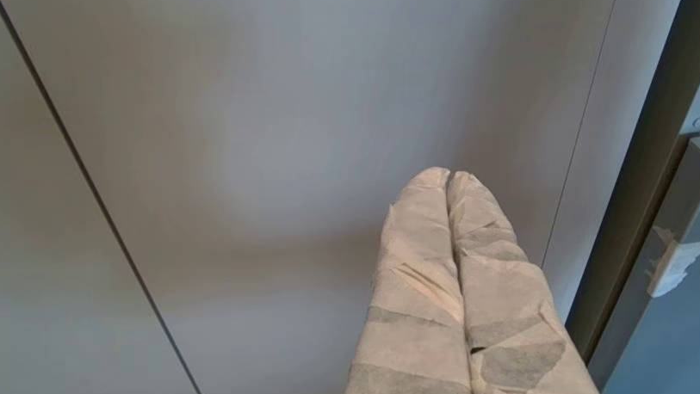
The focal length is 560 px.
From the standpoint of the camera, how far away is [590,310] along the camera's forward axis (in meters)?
0.791

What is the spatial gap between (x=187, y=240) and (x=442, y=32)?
0.992 feet

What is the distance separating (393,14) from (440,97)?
0.090m

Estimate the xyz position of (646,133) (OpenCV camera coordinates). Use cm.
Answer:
(31.9, -6.9, 60.0)

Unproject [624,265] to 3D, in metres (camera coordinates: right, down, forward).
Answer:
(0.339, 0.084, 0.685)

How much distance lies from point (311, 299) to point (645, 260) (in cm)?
39.1

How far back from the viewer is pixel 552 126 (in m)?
0.543

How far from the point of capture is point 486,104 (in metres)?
0.511

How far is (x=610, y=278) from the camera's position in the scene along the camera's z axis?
0.722 meters

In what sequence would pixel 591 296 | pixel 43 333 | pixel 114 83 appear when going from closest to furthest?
pixel 114 83
pixel 43 333
pixel 591 296

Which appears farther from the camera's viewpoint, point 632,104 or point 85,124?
point 632,104

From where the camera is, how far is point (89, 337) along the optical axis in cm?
62.8

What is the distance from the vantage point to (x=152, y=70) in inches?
17.05

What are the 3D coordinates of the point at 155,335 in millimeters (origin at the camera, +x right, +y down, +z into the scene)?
(-215, 153, 647)

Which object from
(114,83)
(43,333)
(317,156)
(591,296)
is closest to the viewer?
(114,83)

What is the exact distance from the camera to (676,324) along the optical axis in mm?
701

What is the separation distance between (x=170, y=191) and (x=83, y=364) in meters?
0.282

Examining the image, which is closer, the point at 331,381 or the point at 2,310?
the point at 2,310

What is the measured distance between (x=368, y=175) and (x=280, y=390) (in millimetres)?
390

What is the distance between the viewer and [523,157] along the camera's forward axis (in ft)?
1.858

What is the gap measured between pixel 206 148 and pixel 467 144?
9.25 inches

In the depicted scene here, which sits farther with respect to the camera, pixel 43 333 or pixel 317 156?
pixel 43 333

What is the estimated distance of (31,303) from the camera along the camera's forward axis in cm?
57.6
